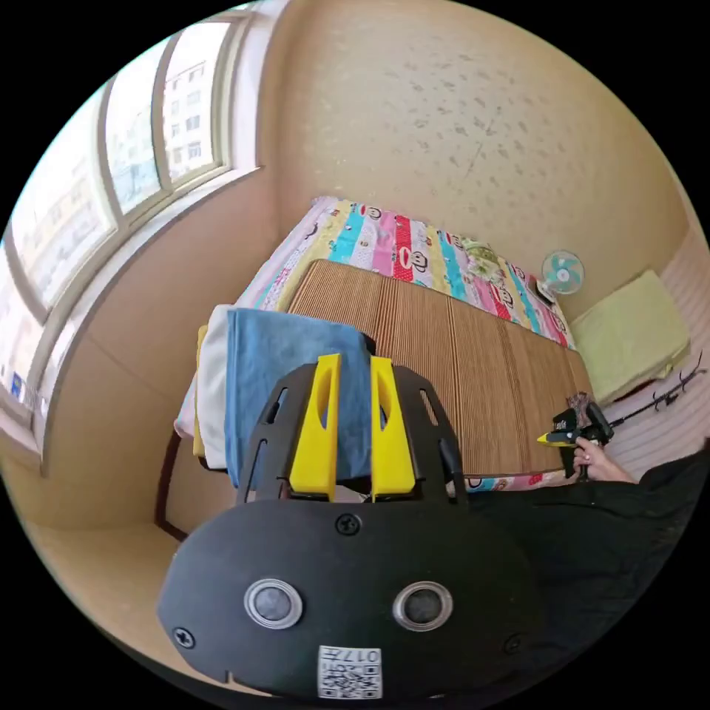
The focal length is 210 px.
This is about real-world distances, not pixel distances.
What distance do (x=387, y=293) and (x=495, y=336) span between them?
0.601 m

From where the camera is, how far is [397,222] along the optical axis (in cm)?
126.8

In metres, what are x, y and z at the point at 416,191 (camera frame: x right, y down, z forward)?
(0.403, -1.192, 1.149)

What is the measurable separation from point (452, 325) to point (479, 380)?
0.280 meters

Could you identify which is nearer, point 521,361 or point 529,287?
point 521,361

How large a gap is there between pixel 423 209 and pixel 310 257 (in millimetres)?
982

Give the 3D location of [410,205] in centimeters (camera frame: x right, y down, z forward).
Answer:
(38.0, -114.0, 124.7)

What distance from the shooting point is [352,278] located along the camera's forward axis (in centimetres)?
93.2

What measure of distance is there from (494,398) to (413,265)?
801mm

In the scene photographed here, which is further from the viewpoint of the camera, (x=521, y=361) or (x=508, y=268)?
(x=508, y=268)

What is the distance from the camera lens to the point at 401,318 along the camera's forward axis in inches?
34.24

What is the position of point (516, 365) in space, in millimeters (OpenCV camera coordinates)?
(798, 25, 876)

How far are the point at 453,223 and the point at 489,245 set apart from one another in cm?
36.6

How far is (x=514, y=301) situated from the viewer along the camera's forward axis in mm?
1144

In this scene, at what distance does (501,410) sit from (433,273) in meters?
0.792

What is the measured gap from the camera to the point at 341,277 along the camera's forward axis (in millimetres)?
922

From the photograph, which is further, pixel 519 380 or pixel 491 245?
pixel 491 245

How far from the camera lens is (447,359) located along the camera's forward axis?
81.3cm

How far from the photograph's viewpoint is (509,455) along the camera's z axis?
660 mm

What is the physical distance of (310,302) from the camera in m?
0.830

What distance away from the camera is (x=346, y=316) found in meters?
0.827
